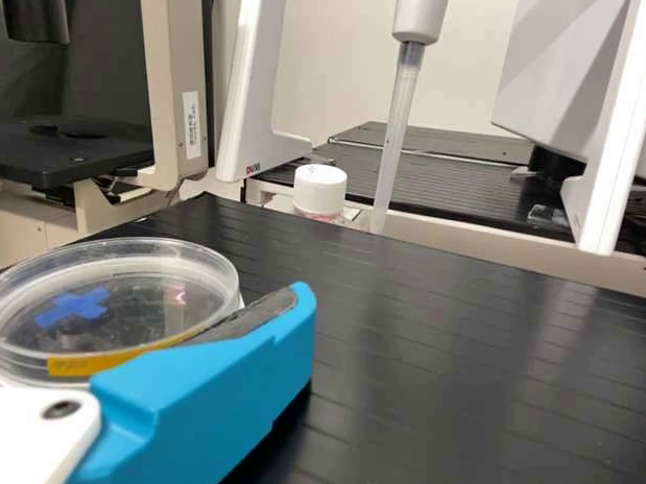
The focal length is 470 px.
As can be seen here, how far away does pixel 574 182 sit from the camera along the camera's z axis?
1.169ft

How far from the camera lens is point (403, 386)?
0.571ft

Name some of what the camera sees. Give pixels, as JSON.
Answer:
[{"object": "dish", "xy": [118, 293]}]

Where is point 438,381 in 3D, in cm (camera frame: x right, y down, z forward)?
(4.4, 5.3, 17.8)

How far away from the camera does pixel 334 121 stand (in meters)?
1.168

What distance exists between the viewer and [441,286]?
253 mm

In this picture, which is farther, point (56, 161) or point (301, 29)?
point (301, 29)

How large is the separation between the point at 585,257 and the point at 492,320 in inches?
6.43

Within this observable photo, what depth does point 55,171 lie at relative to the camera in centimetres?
34.6

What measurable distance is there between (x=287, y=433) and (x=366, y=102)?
1.050 m

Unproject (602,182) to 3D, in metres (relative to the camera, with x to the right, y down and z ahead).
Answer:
(0.173, -0.037, 0.291)

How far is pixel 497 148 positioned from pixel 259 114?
409mm

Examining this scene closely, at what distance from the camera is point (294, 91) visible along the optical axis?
3.885 ft

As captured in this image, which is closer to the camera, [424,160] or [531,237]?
[531,237]

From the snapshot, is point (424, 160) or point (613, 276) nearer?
point (613, 276)

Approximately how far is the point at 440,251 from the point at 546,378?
124 millimetres

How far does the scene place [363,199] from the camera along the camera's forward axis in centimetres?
40.9

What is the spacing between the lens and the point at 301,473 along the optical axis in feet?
0.446
